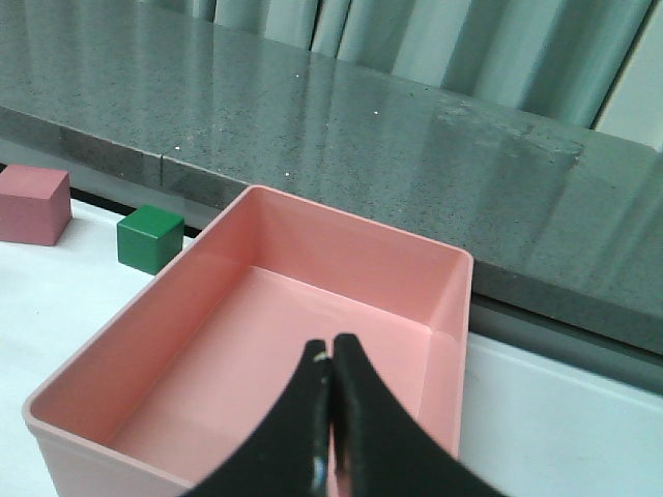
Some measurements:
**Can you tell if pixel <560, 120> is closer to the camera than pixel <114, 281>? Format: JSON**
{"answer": false}

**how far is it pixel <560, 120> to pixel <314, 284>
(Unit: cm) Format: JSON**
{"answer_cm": 76.3}

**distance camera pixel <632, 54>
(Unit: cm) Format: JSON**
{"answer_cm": 97.5}

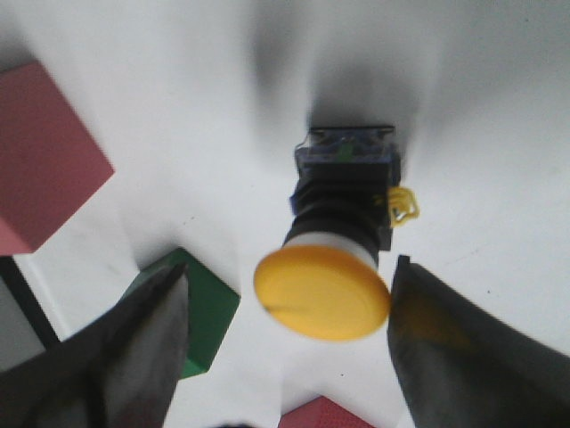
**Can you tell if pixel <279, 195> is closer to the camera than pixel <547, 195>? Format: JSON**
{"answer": false}

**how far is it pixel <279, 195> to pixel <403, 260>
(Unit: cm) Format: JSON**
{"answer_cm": 8.5}

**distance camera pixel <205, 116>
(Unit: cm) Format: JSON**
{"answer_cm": 17.8}

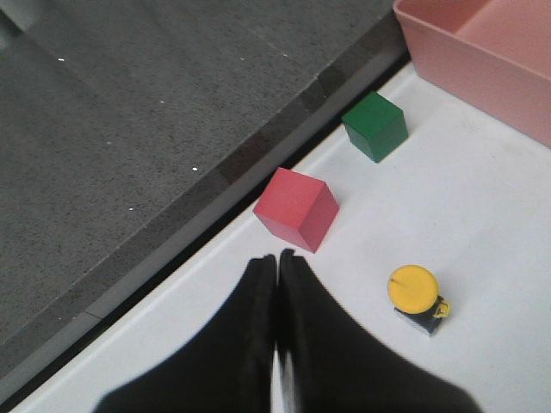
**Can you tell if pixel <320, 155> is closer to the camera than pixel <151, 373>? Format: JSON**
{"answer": false}

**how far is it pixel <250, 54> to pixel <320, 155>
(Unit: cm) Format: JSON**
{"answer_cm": 15.4}

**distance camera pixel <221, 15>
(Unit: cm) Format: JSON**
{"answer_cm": 59.9}

